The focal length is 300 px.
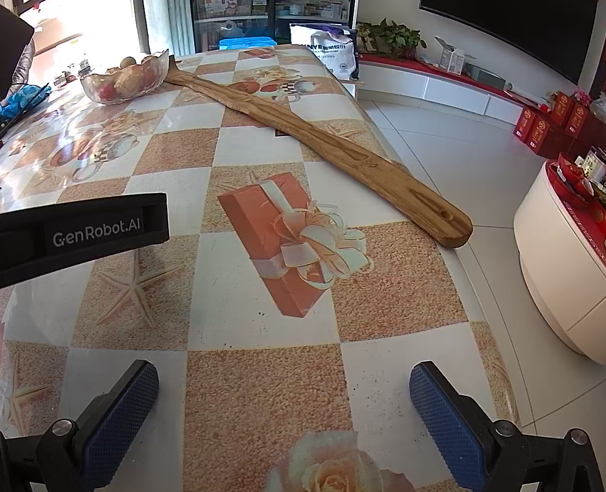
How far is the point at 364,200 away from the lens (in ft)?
0.583

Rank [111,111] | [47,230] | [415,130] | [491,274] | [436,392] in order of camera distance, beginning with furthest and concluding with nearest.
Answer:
[415,130] → [491,274] → [111,111] → [436,392] → [47,230]

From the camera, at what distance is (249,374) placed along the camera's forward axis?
0.107 meters

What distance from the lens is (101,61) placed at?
921mm

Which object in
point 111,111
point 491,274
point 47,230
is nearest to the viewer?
point 47,230

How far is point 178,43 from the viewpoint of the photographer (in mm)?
1180

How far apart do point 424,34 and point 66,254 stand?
2280 mm

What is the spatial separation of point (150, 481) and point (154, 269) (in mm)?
99

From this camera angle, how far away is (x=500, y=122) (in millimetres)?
1847

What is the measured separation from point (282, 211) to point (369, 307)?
7.3 cm

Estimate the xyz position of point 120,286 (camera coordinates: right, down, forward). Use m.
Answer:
(-0.089, 0.018, 0.129)

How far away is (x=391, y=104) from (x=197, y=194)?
187.2cm

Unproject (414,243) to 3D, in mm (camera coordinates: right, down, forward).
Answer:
(59, -2, 154)

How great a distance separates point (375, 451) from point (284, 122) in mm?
222

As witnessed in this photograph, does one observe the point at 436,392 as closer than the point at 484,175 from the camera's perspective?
Yes

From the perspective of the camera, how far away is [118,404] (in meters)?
0.066

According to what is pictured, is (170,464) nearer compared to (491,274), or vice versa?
(170,464)

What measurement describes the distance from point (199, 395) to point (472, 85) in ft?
7.476

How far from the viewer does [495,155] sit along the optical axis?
4.891 ft

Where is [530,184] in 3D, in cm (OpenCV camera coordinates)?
(128.8, -38.2, 134.4)

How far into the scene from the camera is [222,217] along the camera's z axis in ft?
0.538

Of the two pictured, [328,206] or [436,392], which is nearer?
[436,392]

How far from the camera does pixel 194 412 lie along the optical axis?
0.311 ft
